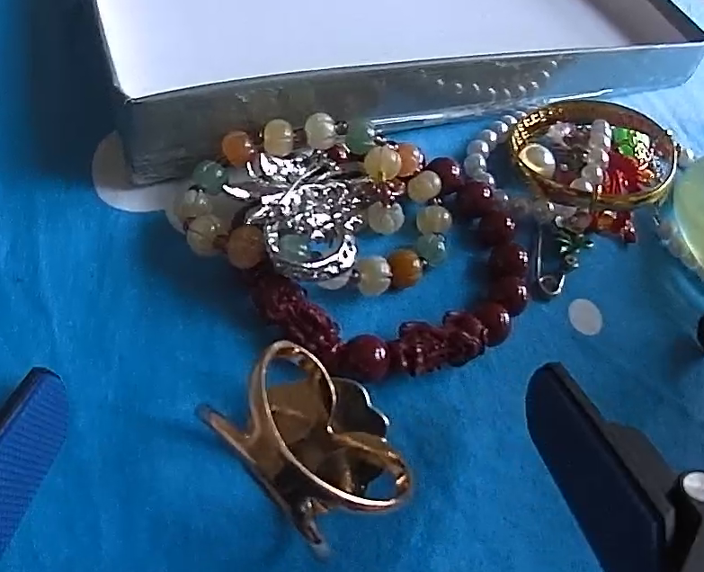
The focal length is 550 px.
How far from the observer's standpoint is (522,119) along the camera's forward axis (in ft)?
0.617

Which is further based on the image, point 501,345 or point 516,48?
point 516,48

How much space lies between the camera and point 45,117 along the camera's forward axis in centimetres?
15.6

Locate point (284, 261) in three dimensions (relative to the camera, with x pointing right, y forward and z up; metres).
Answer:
(-0.015, 0.125, 0.006)

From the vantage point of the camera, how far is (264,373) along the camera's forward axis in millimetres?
120

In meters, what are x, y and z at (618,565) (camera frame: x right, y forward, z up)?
(0.044, 0.075, -0.046)

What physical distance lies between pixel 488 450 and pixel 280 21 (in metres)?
0.172

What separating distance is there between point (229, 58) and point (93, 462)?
0.142 m

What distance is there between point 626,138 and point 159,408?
17.7 centimetres

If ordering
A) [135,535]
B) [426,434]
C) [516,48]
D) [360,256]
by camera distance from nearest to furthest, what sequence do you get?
[135,535] → [426,434] → [360,256] → [516,48]

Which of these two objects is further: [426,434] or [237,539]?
[426,434]

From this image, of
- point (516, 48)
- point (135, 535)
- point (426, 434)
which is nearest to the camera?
point (135, 535)

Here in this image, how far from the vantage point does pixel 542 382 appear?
0.360ft

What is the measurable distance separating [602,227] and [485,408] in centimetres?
7.9

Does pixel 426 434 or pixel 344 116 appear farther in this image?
pixel 344 116

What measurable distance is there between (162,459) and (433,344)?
0.223ft

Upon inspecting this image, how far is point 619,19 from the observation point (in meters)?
0.277

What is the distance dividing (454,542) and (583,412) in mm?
47

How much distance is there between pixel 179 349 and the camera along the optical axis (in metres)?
0.128

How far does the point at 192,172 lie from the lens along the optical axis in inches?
5.98

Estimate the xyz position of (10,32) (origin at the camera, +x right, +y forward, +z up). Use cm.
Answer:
(-13.6, 17.5, 9.9)

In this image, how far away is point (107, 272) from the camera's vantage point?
0.440 feet

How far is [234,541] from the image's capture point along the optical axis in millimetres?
108
